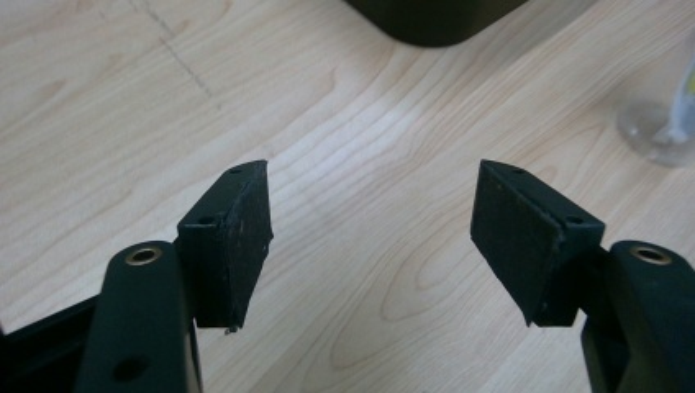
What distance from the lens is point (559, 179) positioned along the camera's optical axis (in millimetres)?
193

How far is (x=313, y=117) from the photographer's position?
20.6cm

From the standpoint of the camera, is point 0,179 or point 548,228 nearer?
point 548,228

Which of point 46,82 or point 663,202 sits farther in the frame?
point 46,82

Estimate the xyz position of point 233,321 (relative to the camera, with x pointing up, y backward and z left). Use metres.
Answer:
(-0.028, -0.080, 0.026)

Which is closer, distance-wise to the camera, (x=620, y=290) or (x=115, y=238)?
(x=620, y=290)

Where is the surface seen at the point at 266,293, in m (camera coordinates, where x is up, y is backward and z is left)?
(-0.045, -0.164, 0.038)

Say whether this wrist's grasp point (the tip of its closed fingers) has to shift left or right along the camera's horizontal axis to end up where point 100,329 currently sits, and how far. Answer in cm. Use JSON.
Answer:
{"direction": "left", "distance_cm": 4.3}

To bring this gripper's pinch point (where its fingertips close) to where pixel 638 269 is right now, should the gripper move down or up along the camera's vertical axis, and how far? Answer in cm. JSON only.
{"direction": "down", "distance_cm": 1.8}

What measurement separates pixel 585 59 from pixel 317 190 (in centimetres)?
20.0

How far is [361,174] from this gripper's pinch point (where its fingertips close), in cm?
8.4

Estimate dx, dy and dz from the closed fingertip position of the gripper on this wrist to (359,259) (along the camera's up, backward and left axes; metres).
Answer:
(-0.035, -0.064, -0.001)

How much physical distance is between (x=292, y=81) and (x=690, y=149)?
0.227 m

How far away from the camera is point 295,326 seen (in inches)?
6.24

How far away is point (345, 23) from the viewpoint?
0.241 m

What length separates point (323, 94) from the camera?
0.702 feet

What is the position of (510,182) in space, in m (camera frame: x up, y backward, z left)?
(0.004, -0.091, -0.042)

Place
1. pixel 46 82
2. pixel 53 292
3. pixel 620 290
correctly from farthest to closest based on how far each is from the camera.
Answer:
pixel 46 82 > pixel 53 292 > pixel 620 290

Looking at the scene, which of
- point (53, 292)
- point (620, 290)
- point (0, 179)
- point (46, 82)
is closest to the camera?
point (620, 290)

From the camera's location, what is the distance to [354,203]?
0.184m

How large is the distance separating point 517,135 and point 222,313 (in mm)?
188

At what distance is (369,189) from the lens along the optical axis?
18.8cm

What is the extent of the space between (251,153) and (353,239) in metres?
0.074

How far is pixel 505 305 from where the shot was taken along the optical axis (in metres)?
0.164

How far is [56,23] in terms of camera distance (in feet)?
0.768

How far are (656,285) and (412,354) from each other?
0.110 meters
